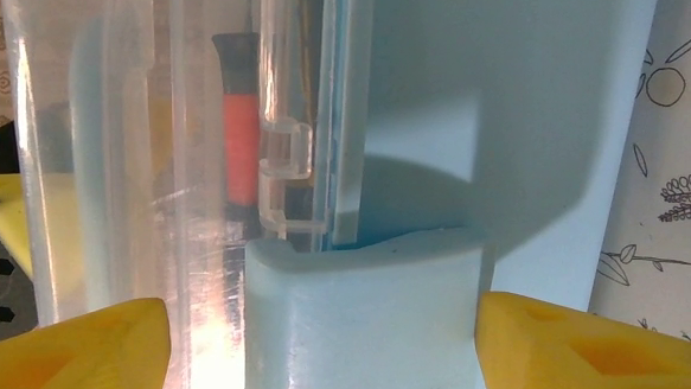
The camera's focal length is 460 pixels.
- Which would be the incorrect pick if the instruction was 'take the one on the right in this view', the blue latch seen at 369,331 or the orange screwdriver handle seen at 237,142?
= the orange screwdriver handle
- Pushing the orange screwdriver handle seen at 237,142 leftward: does that bring it nearer the image centre?
= no
